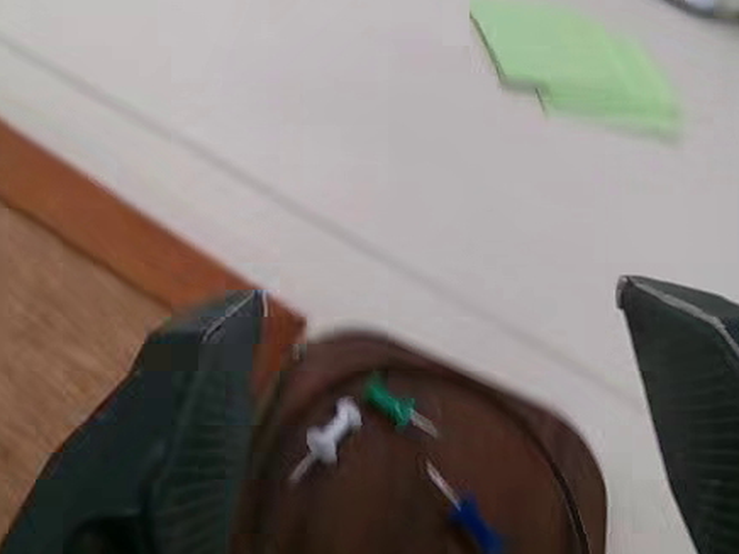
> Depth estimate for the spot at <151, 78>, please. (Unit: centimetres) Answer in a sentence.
The distance from the camera to the spot at <151, 78> is 22.7 cm.
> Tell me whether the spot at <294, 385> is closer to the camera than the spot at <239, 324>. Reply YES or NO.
NO
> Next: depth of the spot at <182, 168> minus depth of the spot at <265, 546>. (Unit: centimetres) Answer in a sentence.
The difference in camera distance, the spot at <182, 168> minus the spot at <265, 546>, is 6.5 cm.
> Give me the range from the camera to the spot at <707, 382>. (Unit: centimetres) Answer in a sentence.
The photo places the spot at <707, 382> at a depth of 7.6 cm.
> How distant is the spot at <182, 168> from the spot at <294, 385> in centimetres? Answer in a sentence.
The real-world distance between the spot at <294, 385> and the spot at <182, 168> is approximately 8.6 cm.
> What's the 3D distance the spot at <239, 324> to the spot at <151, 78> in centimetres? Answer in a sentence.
The spot at <151, 78> lies at a distance from the spot at <239, 324> of about 16.5 cm.
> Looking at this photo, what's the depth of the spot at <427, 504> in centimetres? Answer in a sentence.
The distance between the lens and the spot at <427, 504> is 16.3 cm.
